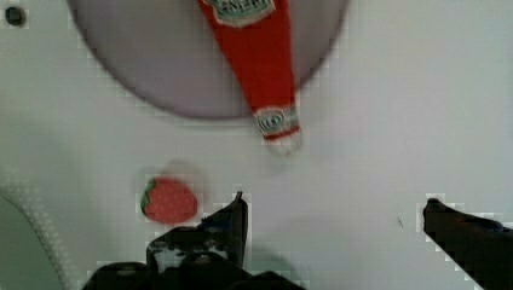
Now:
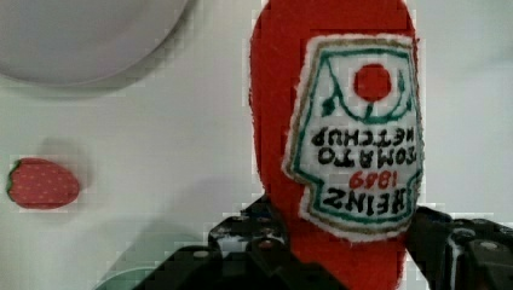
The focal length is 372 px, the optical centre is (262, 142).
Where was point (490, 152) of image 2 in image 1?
[343, 100]
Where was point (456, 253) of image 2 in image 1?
on the gripper
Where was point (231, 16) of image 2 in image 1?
out of view
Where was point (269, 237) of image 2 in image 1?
on the gripper
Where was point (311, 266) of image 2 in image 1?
on the gripper
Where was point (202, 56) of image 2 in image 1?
out of view
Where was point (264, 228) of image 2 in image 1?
on the gripper
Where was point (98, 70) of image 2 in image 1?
out of view
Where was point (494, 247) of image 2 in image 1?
on the gripper
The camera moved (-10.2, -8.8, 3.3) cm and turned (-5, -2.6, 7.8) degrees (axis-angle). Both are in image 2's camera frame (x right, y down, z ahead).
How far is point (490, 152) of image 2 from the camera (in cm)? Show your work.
Same point in image 1: (343, 100)
Lens distortion: small
With the camera's turn undone = (343, 100) rotated by (5, 2.6, -7.8) degrees = (353, 54)
Disparity in x = 353 - 490 = -137 px
Pixels from centre = 353 - 262 = 91 px
Depth = (focal length * move right - pixels from centre * move ahead) / disparity = (372 * (-10.2) - 91 * 3.3) / (-137) = (-3794.4 - 300.3) / (-137) = -4094.7 / (-137) = 29.9 cm
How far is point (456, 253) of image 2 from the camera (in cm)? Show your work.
Same point in image 1: it moves with the camera, so can't triangulate
Depth ~ 11.7 cm
